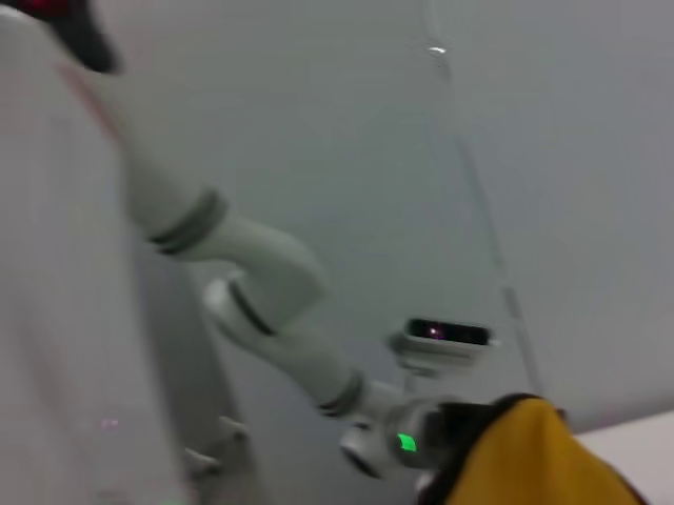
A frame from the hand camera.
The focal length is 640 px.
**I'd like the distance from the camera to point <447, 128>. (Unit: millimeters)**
around 820 mm

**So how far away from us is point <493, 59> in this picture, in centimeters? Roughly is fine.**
around 80 cm

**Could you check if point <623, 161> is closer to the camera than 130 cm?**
yes

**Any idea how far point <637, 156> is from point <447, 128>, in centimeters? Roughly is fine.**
around 24 cm

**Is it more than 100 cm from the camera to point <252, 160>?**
no

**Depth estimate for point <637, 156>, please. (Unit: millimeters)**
around 814 mm

